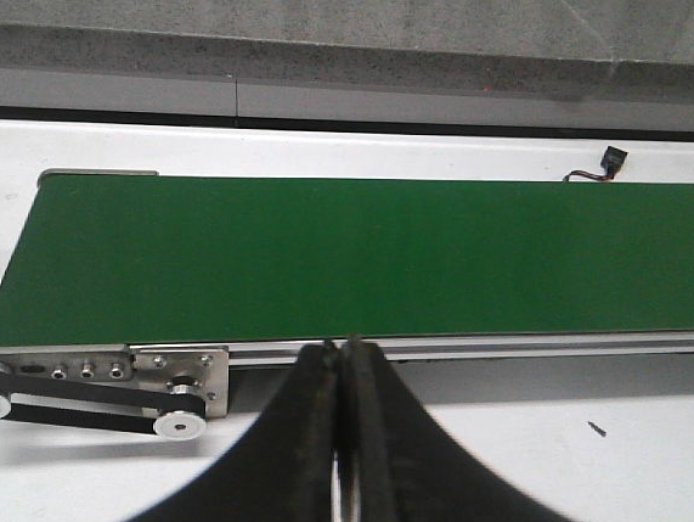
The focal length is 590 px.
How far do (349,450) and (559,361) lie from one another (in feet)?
1.226

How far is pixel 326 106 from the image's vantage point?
60.9 cm

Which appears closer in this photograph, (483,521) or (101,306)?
(483,521)

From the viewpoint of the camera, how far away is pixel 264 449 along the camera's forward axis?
7.8cm

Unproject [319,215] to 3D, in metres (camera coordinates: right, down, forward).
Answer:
(-0.019, -0.031, 0.413)

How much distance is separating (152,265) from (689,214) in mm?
394

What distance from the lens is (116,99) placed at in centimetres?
57.5

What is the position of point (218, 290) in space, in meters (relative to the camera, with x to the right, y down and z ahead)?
(-0.077, 0.017, 0.355)

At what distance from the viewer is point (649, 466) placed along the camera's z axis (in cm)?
38.4

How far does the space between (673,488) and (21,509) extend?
37.7cm

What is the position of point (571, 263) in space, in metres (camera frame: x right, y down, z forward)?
(0.152, 0.002, 0.407)

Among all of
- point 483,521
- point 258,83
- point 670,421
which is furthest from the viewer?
point 258,83

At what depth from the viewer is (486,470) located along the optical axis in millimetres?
75

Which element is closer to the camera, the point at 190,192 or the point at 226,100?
the point at 190,192

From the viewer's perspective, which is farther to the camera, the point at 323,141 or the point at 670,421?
the point at 323,141

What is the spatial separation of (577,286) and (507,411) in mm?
95

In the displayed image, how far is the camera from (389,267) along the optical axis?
0.385 meters

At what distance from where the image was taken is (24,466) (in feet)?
1.105

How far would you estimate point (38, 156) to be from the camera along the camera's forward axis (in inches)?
20.94

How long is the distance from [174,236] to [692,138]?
0.612 meters

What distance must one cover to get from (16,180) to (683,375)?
549 mm

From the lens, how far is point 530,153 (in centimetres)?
63.2

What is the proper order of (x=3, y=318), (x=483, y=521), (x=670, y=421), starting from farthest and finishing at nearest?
1. (x=670, y=421)
2. (x=3, y=318)
3. (x=483, y=521)
